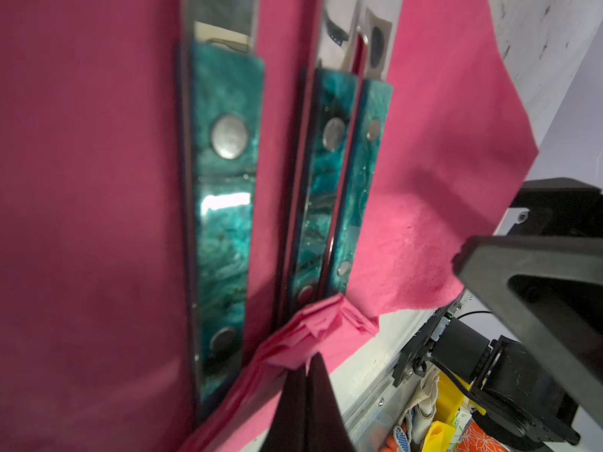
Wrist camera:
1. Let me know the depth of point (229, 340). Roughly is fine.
Point (229, 340) sits about 7 centimeters away.
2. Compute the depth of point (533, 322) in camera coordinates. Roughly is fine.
9 centimeters.
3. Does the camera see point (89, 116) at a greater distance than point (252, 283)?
No.
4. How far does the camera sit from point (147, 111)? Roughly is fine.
4 centimeters from the camera.
